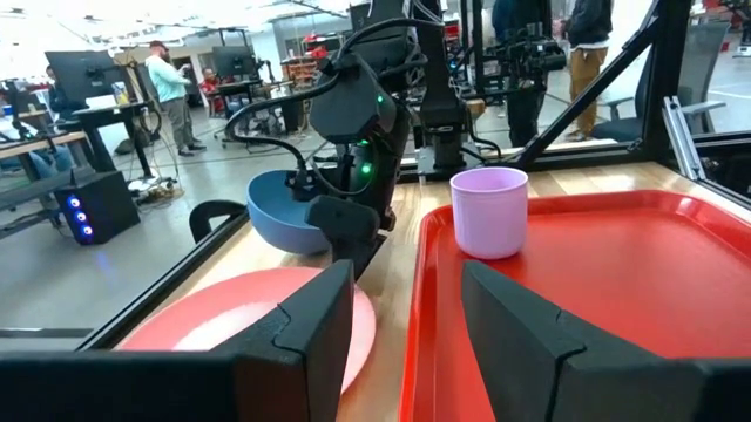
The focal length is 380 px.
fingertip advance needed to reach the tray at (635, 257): 27.4 cm
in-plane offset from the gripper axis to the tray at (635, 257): 26.9 cm to the right, 12.9 cm down
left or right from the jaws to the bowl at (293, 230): left
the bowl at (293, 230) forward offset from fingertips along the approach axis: 33.8 cm
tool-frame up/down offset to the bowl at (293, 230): 12.4 cm down
